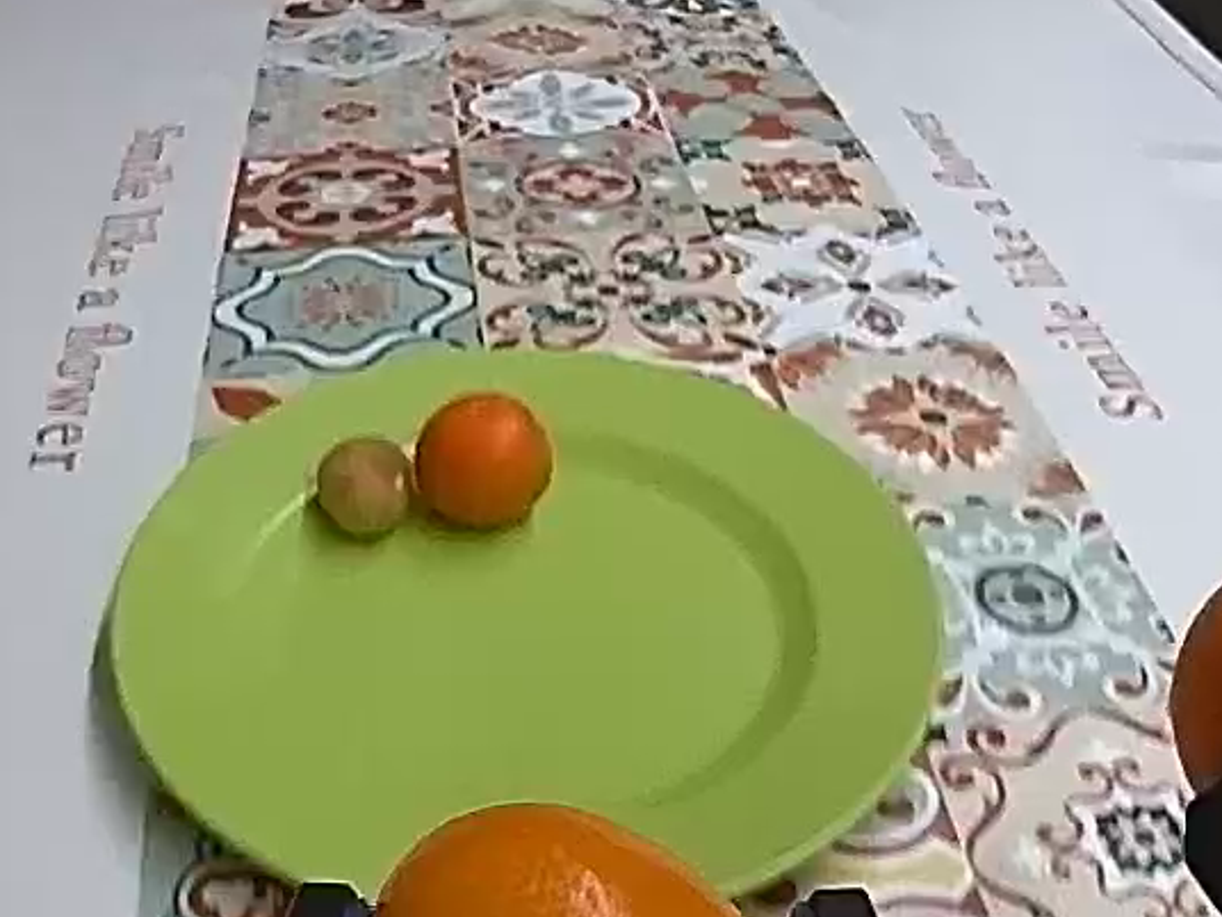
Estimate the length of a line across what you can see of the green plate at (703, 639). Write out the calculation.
Real span: about 21.8 cm
Edge pixels: (110, 618), (938, 623)
Span in the image = sqrt((938 - 110)^2 + (623 - 618)^2) = 828 px
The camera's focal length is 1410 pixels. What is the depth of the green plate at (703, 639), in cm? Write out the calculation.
Depth = focal length * real span / span in the image = 1410 * 21.8 / 828 = 37.1 cm
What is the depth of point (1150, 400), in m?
0.488
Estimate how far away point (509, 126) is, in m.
0.637
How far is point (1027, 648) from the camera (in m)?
0.387
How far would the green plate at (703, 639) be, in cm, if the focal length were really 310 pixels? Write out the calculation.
Depth = focal length * real span / span in the image = 310 * 21.8 / 828 = 8.2 cm
